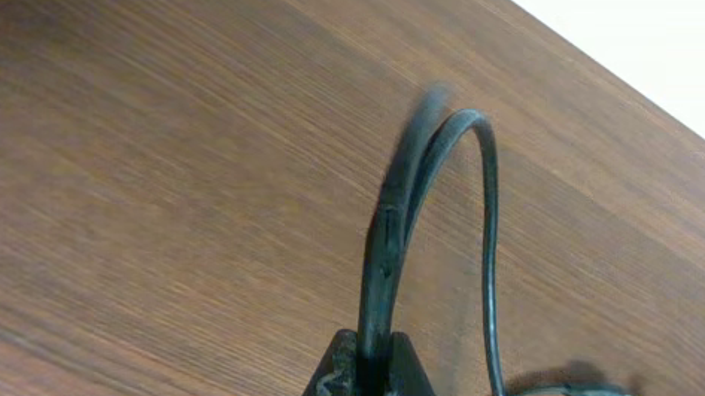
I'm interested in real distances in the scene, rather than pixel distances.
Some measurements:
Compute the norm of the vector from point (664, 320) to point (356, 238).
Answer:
Around 27.6 cm.
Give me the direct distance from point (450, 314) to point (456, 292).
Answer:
Straight line: 1.6 cm.
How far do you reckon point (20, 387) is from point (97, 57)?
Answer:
Straight line: 18.9 cm.
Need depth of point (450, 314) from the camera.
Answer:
I'd estimate 32.8 cm.
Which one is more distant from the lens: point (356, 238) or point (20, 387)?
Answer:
It would be point (356, 238).
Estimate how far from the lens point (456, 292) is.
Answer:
Around 33.5 cm.
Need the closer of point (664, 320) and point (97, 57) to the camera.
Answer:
It looks like point (97, 57) is nearer.
